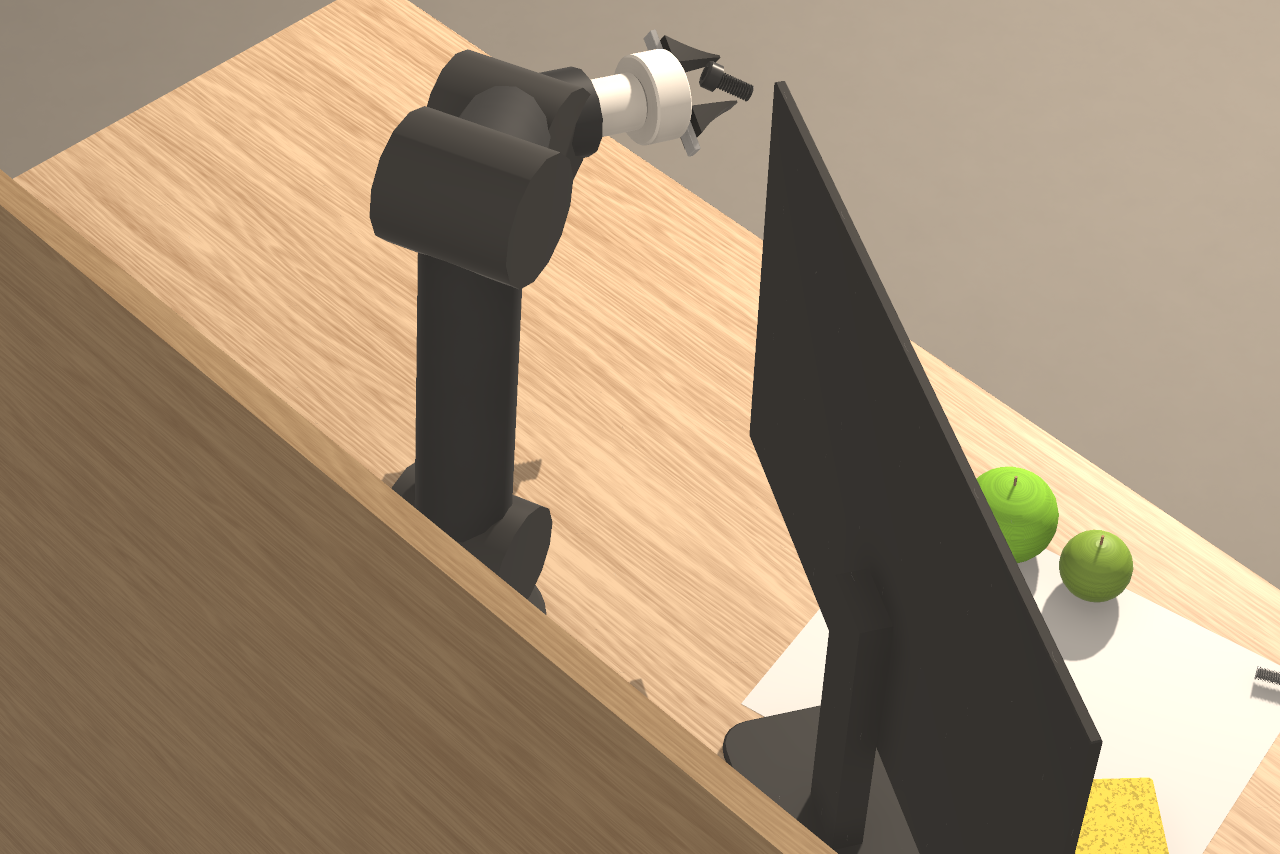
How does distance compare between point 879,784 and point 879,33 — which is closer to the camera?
point 879,784

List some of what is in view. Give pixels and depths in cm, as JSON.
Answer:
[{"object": "bolt", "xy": [724, 81], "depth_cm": 226.2}]

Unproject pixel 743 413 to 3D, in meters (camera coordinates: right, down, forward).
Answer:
(0.094, -0.012, 2.332)

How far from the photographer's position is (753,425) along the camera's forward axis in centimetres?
211.2

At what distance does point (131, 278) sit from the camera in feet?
5.225

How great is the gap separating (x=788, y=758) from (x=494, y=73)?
2.016 ft

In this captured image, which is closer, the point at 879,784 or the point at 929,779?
the point at 929,779

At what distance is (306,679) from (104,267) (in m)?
0.299

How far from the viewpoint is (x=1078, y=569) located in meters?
2.153

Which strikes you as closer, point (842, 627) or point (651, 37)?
point (842, 627)

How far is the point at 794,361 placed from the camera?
1.947 m

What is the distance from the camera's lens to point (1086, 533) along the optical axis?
217.1cm

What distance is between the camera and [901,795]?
6.143 ft

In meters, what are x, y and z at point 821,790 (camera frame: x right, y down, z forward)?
(0.141, 0.283, 1.997)

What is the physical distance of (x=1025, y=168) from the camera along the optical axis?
11.799ft

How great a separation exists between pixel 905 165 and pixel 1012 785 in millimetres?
2074

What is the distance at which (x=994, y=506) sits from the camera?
216.6 cm

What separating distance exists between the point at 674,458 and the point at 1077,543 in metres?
0.368
